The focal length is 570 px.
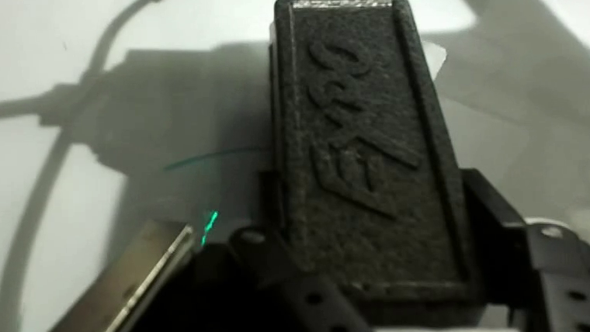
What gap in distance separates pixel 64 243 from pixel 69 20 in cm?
12.2

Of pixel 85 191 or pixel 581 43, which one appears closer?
pixel 85 191

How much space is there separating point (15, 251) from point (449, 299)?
119mm

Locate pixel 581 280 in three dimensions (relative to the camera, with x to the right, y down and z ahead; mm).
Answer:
(50, 20, 103)

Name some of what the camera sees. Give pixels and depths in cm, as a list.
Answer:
- black felt eraser (353,124): 16.6 cm

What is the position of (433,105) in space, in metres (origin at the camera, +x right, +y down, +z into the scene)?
(0.041, -0.018, 0.171)

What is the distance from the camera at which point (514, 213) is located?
0.141m

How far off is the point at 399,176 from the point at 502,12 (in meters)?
0.239

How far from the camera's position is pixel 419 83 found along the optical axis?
175 millimetres

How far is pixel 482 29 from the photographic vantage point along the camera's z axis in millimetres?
326

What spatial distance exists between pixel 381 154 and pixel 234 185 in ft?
0.195

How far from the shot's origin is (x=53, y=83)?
0.214 m

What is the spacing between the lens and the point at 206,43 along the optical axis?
25.5cm

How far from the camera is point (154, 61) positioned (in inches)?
9.34

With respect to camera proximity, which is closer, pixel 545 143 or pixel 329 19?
pixel 329 19

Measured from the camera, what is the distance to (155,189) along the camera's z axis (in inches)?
7.42

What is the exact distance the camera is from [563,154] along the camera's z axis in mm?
254

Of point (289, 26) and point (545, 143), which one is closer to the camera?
point (289, 26)
